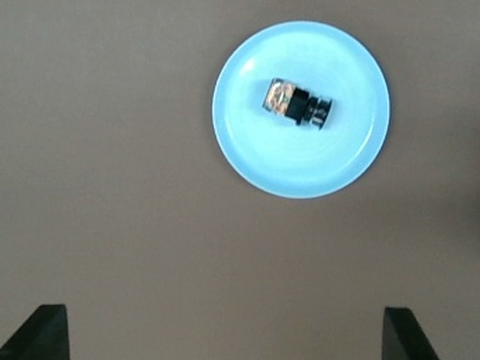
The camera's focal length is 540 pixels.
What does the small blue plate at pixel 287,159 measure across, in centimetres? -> about 18.7 cm
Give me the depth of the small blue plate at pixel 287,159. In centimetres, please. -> about 58.3 cm
